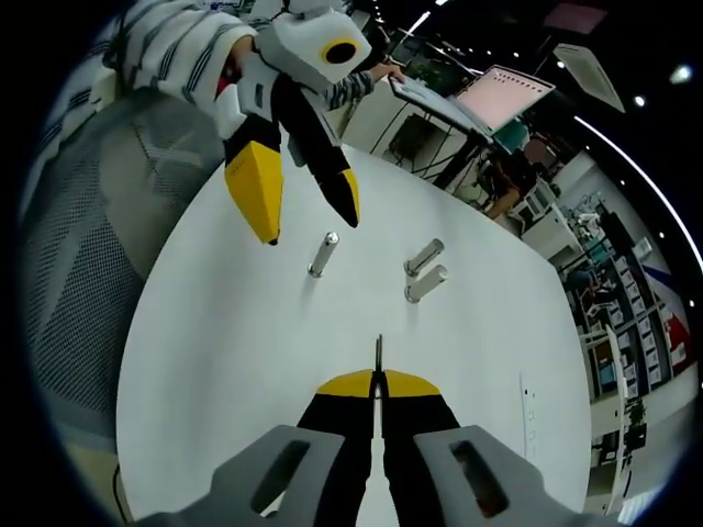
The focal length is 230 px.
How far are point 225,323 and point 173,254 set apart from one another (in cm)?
10.4

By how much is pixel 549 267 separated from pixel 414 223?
0.752 meters

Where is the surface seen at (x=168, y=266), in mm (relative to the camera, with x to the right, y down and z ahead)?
(-210, -3, 182)

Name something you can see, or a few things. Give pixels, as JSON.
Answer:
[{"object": "thin cotter pin", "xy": [378, 350]}]

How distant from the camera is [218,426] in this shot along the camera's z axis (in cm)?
13.5

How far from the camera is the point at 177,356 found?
0.487 feet

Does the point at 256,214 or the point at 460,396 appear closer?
the point at 256,214

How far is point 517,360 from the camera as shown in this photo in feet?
1.149

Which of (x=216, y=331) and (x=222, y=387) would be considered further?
(x=216, y=331)

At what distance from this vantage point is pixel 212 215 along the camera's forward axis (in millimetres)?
237

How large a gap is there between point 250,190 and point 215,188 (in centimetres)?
24.7

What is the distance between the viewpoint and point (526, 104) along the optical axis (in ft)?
1.085

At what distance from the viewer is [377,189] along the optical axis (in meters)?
0.411

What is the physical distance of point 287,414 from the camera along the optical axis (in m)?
0.171

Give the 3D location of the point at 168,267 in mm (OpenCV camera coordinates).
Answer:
(-210, -2, 182)

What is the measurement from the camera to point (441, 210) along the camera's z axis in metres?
0.483

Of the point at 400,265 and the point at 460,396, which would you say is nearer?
the point at 460,396

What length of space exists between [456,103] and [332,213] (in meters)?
0.616
